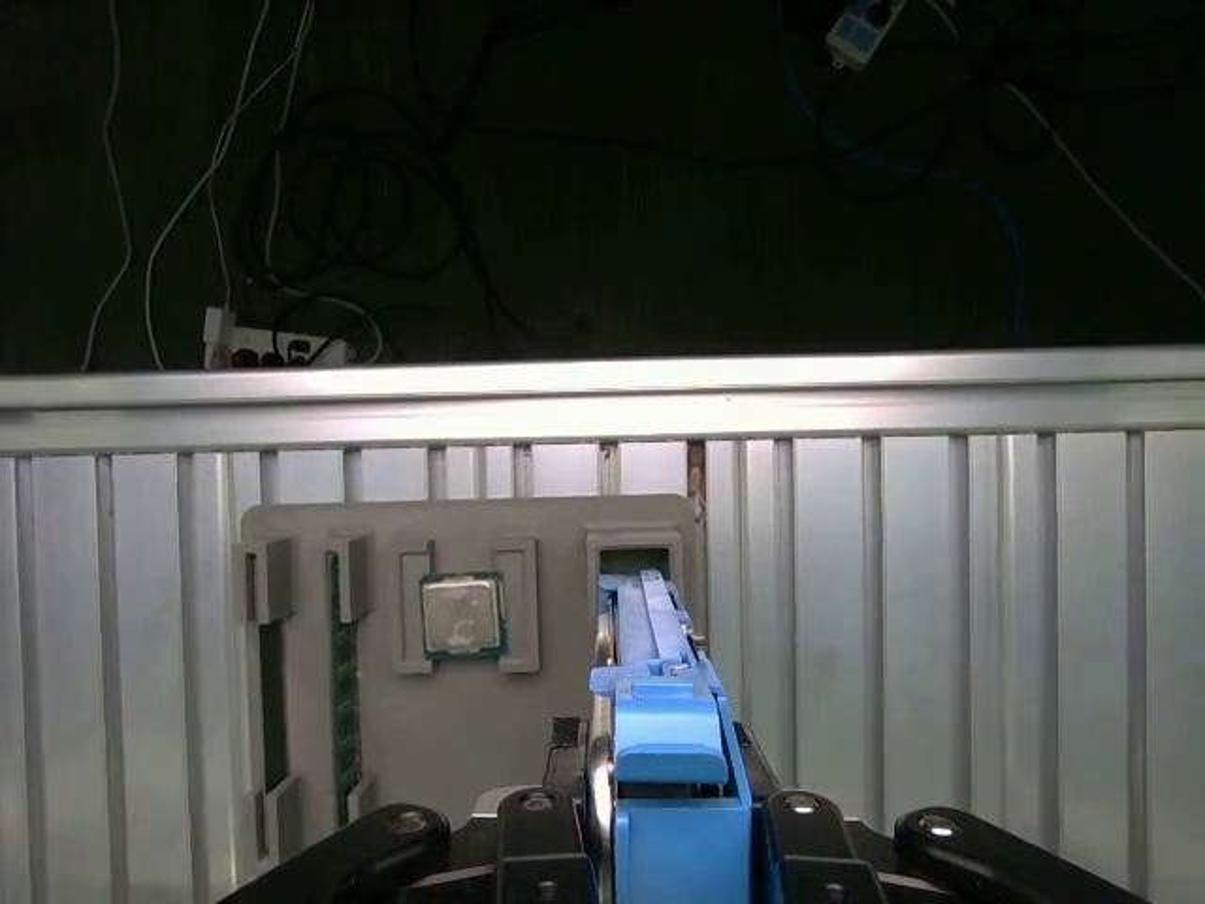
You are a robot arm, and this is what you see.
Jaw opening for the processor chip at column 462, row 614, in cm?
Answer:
About 3.6 centimetres, judging by the image.
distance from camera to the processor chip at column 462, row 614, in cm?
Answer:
32.5 centimetres or so.
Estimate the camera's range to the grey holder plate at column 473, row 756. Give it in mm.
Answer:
Close to 336 millimetres.
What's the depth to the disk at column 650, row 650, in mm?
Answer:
I'd say 169 millimetres.
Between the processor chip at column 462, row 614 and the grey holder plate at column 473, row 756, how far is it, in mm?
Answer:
About 67 millimetres apart.
